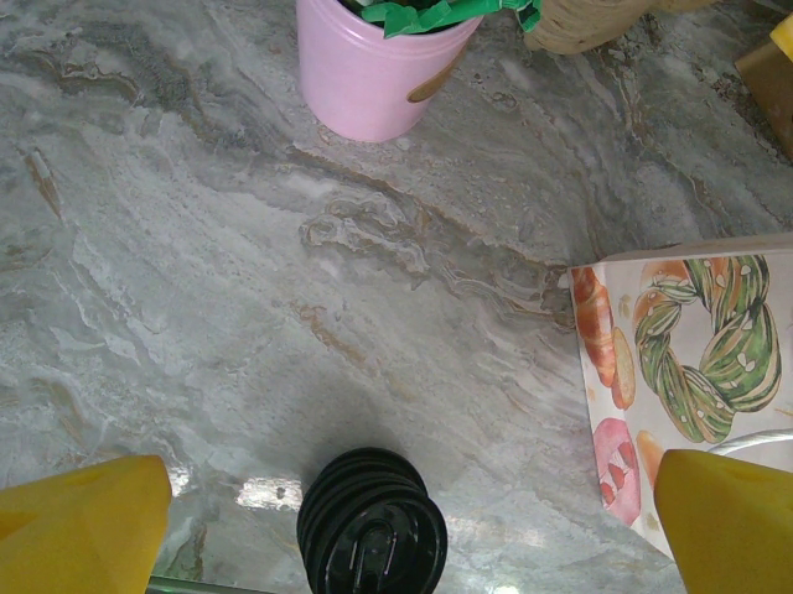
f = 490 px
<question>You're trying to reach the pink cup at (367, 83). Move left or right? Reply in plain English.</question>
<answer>That's left.</answer>
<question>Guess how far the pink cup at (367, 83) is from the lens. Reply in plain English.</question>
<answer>Maybe 28.2 cm.</answer>
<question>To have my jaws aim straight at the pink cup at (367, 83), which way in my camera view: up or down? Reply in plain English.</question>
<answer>Go up.</answer>
